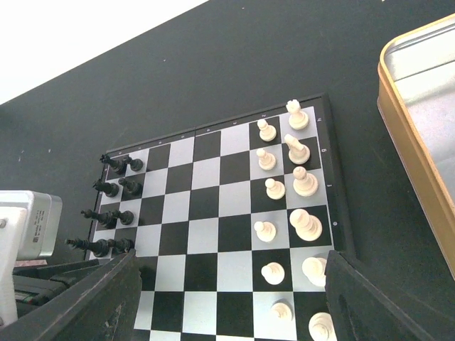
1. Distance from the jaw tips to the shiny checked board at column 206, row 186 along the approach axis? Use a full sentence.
The remaining forward travel before the fingers are even with the shiny checked board at column 206, row 186 is 0.168m.
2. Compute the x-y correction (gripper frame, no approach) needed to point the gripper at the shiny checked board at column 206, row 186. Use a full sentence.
It's 0.024m to the left and 0.062m down in the gripper's frame.
